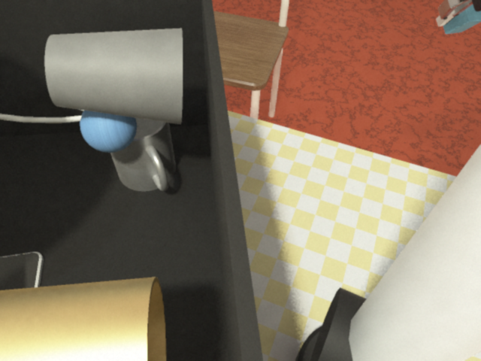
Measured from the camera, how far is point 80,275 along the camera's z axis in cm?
41.7

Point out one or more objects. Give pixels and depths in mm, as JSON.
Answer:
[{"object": "cup", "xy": [118, 73], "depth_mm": 315}]

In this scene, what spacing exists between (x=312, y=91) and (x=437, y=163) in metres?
0.693

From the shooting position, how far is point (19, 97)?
50.0 centimetres

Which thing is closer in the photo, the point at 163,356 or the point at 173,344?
the point at 163,356

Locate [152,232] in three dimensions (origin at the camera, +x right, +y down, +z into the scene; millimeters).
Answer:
(-107, 64, 454)

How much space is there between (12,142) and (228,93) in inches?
56.76

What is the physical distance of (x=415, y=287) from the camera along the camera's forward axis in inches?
6.68

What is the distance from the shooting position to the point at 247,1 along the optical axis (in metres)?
2.536

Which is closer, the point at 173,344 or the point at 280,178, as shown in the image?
the point at 173,344

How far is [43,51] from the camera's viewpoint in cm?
45.4

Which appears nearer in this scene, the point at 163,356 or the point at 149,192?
the point at 163,356

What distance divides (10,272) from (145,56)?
0.284 meters

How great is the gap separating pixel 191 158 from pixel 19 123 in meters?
0.251

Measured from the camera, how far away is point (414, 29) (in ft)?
7.741

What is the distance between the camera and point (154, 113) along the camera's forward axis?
340 mm

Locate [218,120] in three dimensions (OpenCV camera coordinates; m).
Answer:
(-0.016, -0.042, 0.264)

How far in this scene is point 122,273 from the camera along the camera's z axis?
0.420 meters
